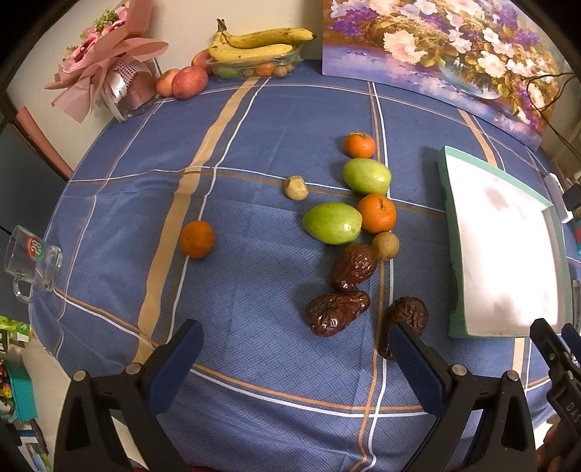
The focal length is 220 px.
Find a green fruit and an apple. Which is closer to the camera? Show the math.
Green fruit: at (333, 222), depth ≈ 18.4 cm
Apple: at (190, 81), depth ≈ 29.5 cm
Comparison: 18.4 < 29.5
Answer: green fruit
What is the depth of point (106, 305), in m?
0.196
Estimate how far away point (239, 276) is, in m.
0.203
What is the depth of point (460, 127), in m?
0.267
